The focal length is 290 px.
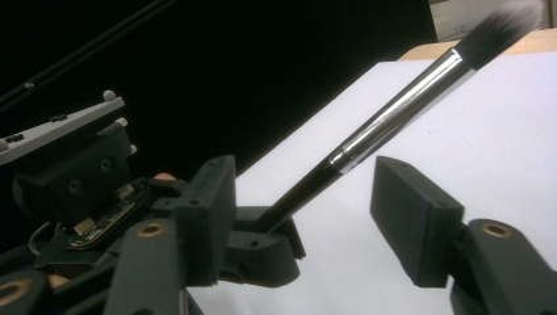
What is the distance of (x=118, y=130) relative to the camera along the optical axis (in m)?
0.167

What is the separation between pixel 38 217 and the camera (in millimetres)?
141

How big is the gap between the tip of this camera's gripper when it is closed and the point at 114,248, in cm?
9.6

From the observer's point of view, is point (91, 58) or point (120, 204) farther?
point (91, 58)

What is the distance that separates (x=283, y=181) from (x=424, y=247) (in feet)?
1.120

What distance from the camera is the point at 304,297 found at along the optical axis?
0.252 metres

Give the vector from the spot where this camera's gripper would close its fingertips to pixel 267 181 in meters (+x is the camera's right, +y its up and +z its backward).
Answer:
(-0.025, -0.030, -0.321)

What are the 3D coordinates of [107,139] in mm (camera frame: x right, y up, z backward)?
(-95, 10, -158)

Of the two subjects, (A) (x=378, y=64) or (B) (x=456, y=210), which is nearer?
(B) (x=456, y=210)

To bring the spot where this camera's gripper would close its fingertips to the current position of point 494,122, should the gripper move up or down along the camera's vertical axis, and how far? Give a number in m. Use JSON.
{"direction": "up", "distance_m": 0.042}

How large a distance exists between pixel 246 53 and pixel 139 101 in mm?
360

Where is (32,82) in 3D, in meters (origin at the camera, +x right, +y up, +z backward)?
(-0.643, 0.197, -0.741)

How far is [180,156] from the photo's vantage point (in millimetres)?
926

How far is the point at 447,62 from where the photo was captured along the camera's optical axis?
0.061 meters

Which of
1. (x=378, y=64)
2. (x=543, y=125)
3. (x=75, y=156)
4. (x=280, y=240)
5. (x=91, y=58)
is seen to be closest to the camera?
(x=280, y=240)

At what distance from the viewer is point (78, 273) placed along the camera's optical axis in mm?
130

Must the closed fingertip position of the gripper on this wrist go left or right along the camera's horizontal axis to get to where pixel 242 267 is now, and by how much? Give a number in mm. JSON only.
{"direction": "left", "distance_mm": 23}

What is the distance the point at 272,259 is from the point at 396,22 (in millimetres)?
1272

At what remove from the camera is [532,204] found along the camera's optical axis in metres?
0.212

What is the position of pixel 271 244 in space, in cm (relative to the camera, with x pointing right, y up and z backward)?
(-0.3, -3.3, -10.7)

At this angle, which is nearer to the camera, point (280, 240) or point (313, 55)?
point (280, 240)

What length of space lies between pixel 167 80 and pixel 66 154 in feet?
2.549

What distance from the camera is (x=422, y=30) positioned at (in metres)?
1.208

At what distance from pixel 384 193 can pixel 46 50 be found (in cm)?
95.9

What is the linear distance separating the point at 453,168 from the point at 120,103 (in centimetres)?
28.6

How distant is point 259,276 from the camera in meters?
0.114

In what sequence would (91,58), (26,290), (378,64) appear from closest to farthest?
(26,290) < (378,64) < (91,58)
